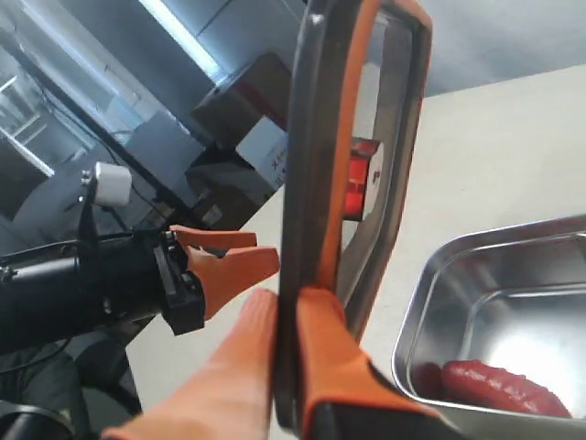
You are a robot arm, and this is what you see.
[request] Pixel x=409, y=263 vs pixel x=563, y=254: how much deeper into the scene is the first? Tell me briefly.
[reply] Depth-wise, pixel x=409, y=263 exceeds pixel x=563, y=254 by 17 centimeters.
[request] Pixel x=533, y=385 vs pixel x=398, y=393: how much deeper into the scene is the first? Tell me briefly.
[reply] Depth-wise, pixel x=533, y=385 exceeds pixel x=398, y=393 by 21 centimeters.
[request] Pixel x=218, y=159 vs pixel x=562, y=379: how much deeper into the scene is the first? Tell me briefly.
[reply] Depth-wise, pixel x=218, y=159 exceeds pixel x=562, y=379 by 162 centimeters.
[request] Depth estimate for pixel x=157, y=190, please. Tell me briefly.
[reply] Looking through the camera, pixel x=157, y=190 is about 153 centimeters away.
